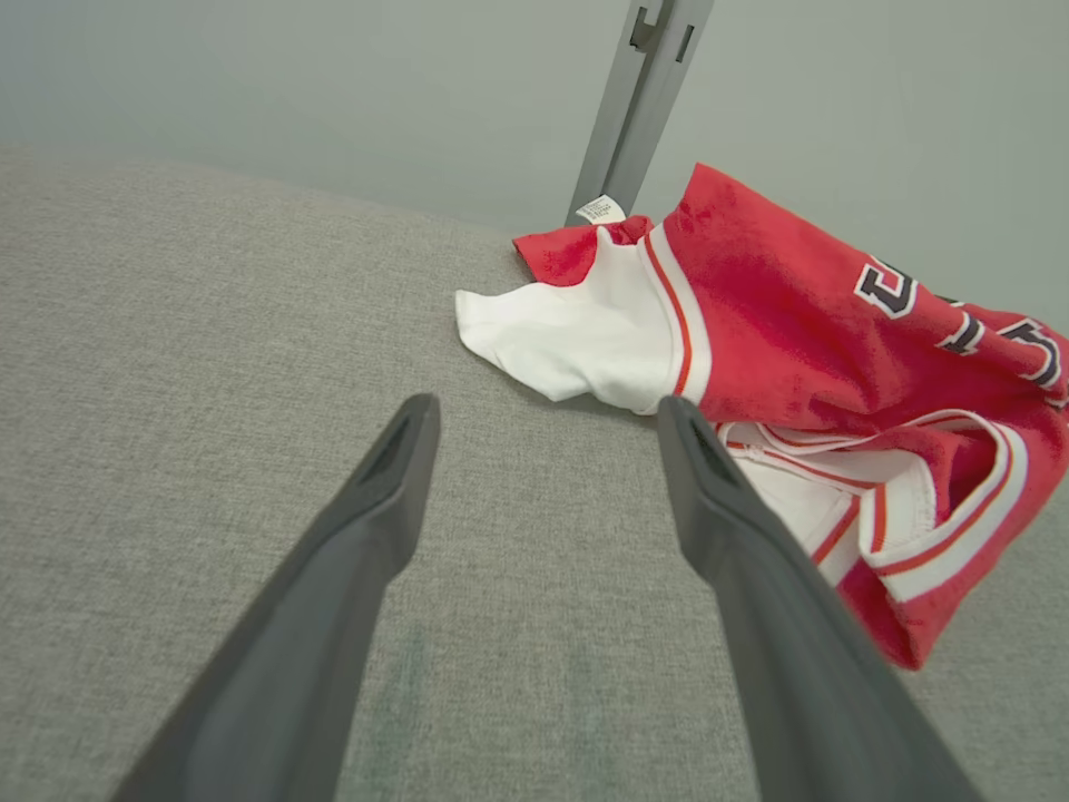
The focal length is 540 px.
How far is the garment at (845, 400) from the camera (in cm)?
23.6
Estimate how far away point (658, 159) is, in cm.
62.6
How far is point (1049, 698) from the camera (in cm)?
18.2
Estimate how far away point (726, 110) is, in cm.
59.5
